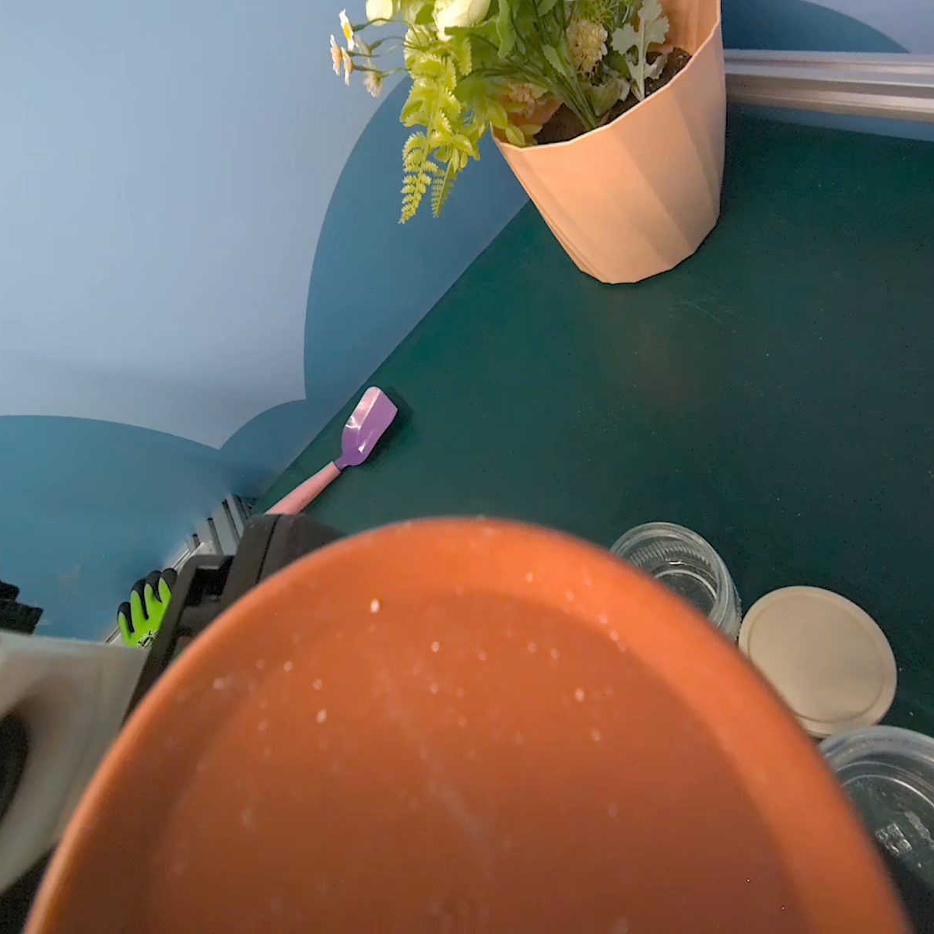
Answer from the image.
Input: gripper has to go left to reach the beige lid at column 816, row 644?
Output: no
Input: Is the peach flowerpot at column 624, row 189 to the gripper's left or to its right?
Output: right
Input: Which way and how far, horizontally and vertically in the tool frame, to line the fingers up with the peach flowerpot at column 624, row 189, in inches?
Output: right 5.6 in; up 2.6 in
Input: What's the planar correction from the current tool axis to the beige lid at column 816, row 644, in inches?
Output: right 8.9 in; down 6.4 in
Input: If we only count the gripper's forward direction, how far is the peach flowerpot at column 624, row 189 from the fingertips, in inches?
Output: 16.1 in
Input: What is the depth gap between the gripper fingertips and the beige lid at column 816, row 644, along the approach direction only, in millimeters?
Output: 175 mm
